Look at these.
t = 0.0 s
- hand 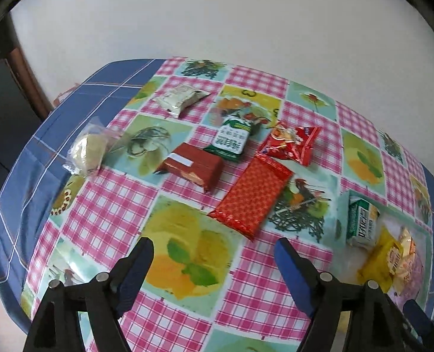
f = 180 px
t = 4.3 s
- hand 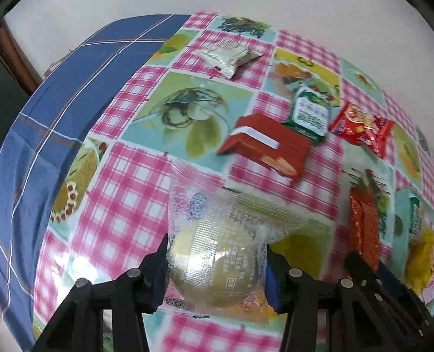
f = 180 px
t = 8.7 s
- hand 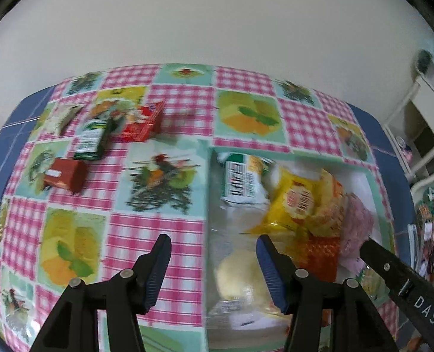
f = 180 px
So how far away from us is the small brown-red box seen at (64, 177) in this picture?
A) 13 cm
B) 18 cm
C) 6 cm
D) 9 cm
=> B)
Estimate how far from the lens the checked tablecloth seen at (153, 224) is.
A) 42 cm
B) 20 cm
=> B)
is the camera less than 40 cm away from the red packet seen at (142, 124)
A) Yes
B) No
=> A)
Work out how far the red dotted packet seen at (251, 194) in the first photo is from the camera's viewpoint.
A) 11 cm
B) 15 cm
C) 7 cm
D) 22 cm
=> D)
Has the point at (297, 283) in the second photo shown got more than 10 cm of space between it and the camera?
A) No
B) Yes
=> A)
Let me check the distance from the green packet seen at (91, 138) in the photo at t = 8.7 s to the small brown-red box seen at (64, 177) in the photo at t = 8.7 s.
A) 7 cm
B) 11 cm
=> A)
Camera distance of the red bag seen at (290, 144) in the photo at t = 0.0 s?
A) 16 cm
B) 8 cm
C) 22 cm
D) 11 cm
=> C)
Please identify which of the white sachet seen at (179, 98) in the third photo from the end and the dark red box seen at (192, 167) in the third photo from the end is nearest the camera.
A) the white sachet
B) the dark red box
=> B)
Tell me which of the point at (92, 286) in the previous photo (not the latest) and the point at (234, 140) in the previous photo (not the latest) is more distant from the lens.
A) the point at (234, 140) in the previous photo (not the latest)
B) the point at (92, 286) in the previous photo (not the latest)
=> A)
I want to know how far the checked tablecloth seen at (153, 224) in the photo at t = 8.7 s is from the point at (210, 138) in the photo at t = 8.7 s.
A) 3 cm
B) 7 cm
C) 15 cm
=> C)
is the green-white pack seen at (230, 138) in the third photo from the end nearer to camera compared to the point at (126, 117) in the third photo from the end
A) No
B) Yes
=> B)
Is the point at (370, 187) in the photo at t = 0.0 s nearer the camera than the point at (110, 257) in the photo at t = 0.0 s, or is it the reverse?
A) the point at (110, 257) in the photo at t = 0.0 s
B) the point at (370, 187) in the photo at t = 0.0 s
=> A)
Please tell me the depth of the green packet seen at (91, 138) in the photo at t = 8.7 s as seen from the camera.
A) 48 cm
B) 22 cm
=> B)
